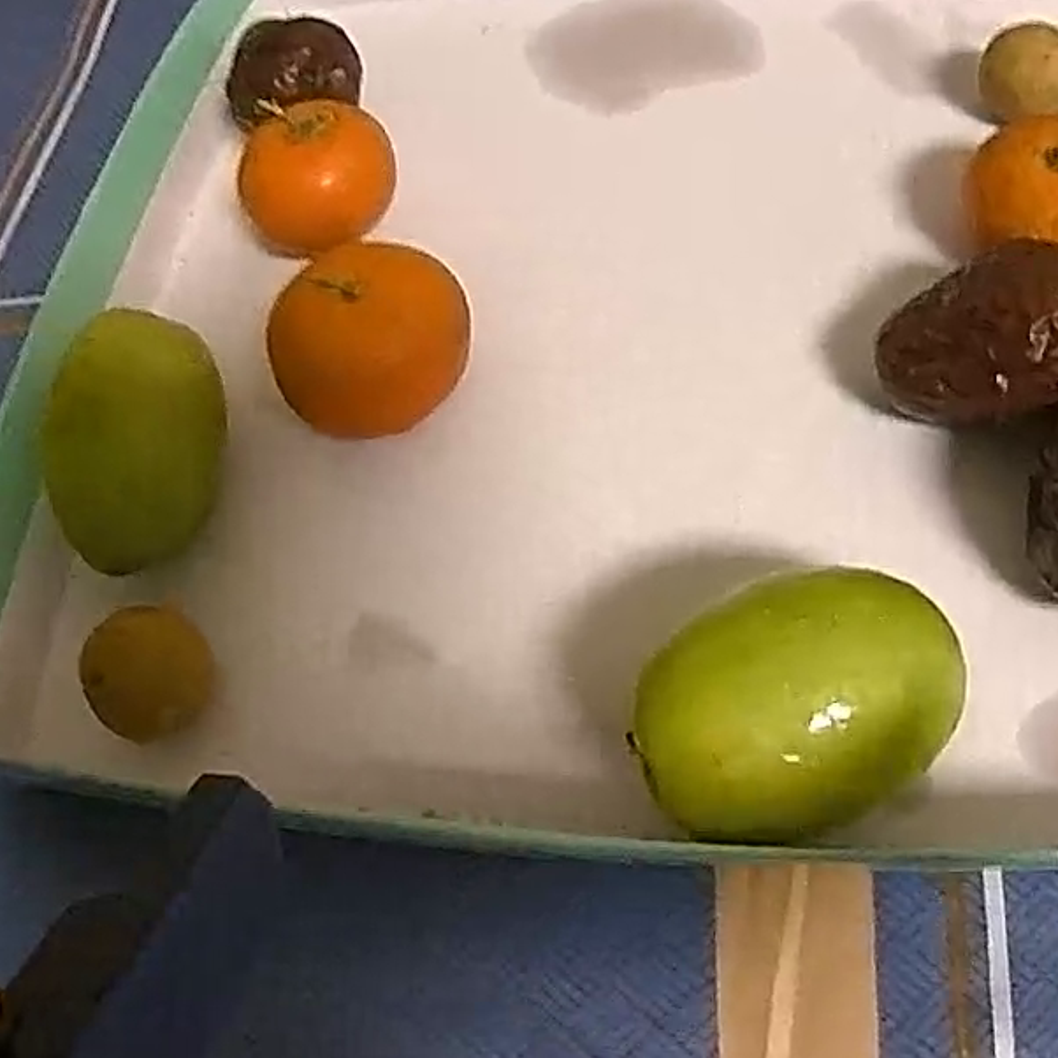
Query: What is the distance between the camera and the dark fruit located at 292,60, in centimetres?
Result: Roughly 22.6 cm from the viewpoint.
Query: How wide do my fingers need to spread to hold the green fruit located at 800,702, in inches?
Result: Around 1.9 in across.
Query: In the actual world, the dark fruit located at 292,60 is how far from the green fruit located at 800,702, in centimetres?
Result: They're about 18.5 cm apart.
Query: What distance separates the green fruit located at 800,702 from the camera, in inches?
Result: It's roughly 5.6 in from the lens.
